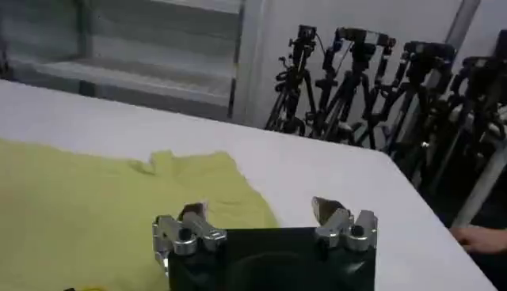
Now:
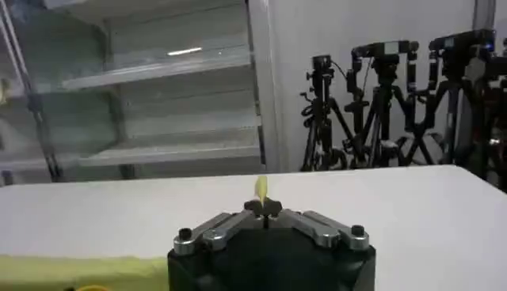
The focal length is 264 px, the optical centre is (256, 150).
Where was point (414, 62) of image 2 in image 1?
[387, 57]
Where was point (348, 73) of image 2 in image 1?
[328, 50]
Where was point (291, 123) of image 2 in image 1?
[263, 84]
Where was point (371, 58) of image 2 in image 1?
[352, 43]
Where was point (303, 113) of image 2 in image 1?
[278, 77]
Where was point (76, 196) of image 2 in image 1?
[37, 100]
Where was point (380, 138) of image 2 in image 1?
[339, 119]
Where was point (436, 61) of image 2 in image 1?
[405, 62]
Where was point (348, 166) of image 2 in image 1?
[306, 136]
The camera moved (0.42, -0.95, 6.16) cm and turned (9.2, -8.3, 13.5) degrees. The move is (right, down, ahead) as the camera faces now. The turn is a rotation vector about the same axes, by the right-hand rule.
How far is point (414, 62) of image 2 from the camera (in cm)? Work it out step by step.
Match in image 1: (387, 57)
Lens distortion: small
Without the rotation = (387, 57) rotated by (-9.2, 8.3, -13.5) degrees = (408, 64)
Disparity in x = 408 - 414 = -6 px, too small to triangulate
Estimated depth ≈ 141.8 cm
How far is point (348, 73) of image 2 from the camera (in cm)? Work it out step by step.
Match in image 1: (328, 50)
Lens distortion: small
Without the rotation = (328, 50) rotated by (-9.2, 8.3, -13.5) degrees = (345, 74)
Disparity in x = 345 - 348 = -3 px, too small to triangulate
Estimated depth ≈ 106.3 cm
